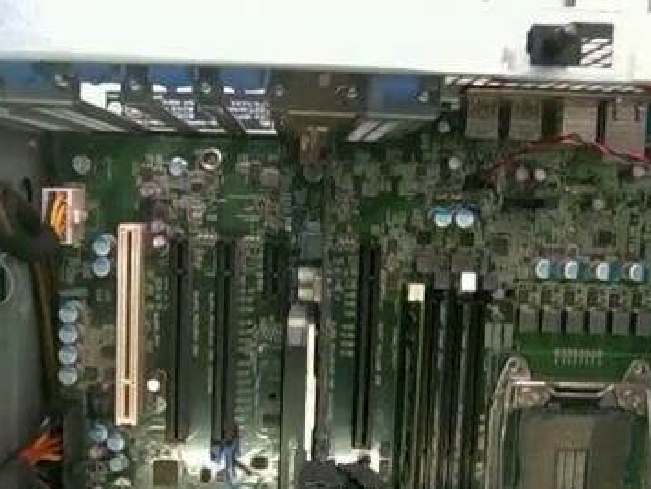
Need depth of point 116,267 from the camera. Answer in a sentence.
It's roughly 309 millimeters from the lens.
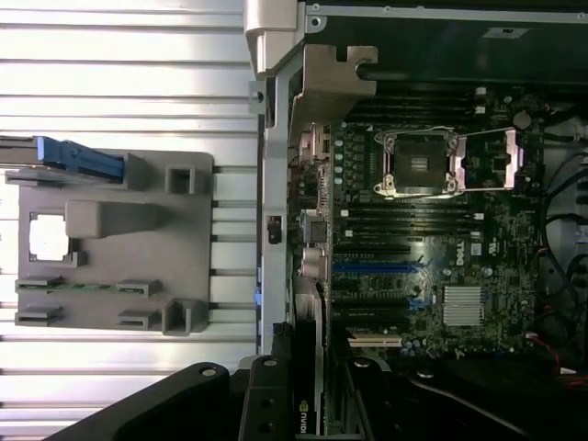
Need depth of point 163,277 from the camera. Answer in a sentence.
It's roughly 419 millimeters from the lens.
